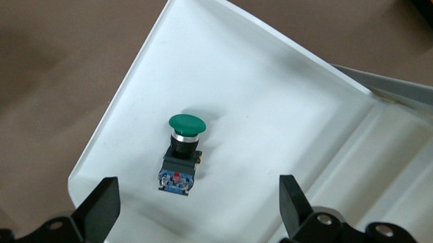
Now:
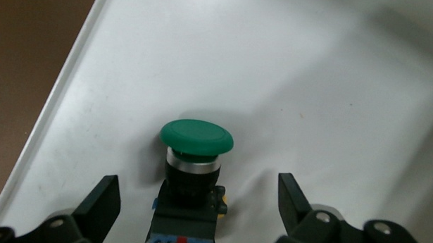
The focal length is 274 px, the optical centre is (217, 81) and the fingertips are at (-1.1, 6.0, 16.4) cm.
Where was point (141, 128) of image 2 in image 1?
[159, 115]
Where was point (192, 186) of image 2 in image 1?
[183, 148]
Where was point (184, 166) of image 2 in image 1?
[180, 138]
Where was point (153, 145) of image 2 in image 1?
[165, 126]
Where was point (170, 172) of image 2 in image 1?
[172, 140]
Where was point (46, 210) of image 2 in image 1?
[107, 156]
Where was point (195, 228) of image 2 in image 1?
[184, 169]
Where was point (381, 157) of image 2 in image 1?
[296, 140]
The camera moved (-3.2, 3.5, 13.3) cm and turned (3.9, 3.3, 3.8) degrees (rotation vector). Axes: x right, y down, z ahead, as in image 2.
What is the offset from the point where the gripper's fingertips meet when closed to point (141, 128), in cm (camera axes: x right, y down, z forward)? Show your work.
Same point in image 1: (159, 115)
Lens distortion: small
Without the rotation = (159, 115) rotated by (-3.9, -3.3, -3.8) degrees = (145, 139)
Parallax in y = 139 - 128 = 11 px
Pixels from centre = 139 - 81 = 58 px
Depth = (focal length × move down - pixels from centre × move ahead) / parallax = (274 × 3.5 - 58 × 13.3) / 11 = (959 - 771.4) / 11 = 187.6 / 11 = 17.1 cm
Right of the camera = (x - centre x) × depth / focal length = (141 - 217) × 17.1 / 274 = -4.7 cm
Down from the camera = (y - centre y) × depth / focal length = (128 - 81) × 17.1 / 274 = 2.9 cm
Offset = (right, down, depth) - fingertips = (-4.7, 2.9, 17.1) - (-1.1, 6.0, 16.4) = (-3.6, -3.1, 0.7) cm
Would the fingertips close on that exact spot? no
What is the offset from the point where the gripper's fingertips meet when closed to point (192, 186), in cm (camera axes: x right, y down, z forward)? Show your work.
Same point in image 1: (183, 148)
Lens distortion: small, but the point shifts too little to triangulate reliably
Estimated depth ≈ 14.8 cm
Right of the camera = (x - centre x) × depth / focal length = (192 - 217) × 14.8 / 274 = -1.4 cm
Down from the camera = (y - centre y) × depth / focal length = (186 - 81) × 14.8 / 274 = 5.7 cm
Offset = (right, down, depth) - fingertips = (-1.4, 5.7, 14.8) - (-1.1, 6.0, 16.4) = (-0.3, -0.3, -1.6) cm
Would the fingertips close on that exact spot? yes
